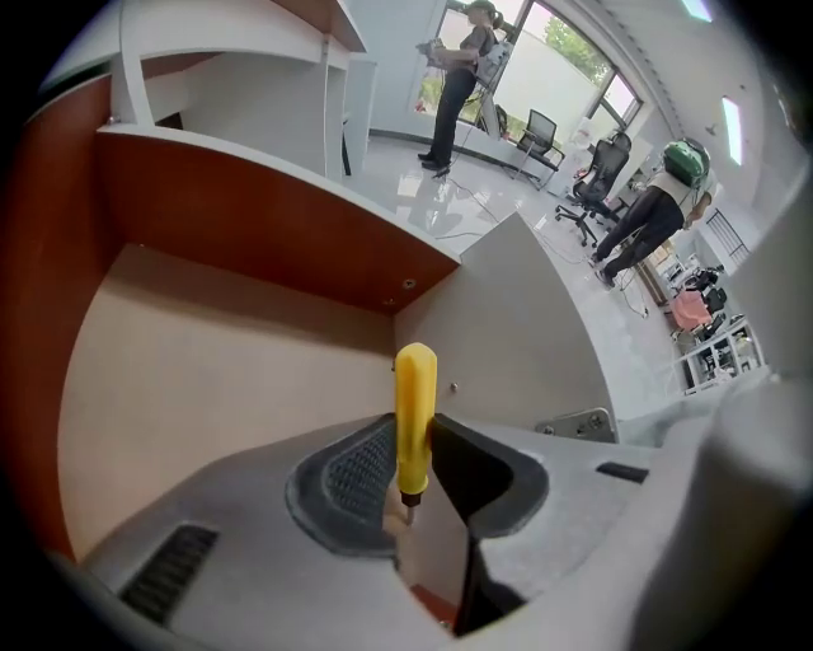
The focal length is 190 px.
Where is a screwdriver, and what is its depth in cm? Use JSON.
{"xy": [416, 418], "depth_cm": 9.6}
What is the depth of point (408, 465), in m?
0.100
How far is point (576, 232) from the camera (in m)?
1.784
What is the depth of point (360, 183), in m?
1.097
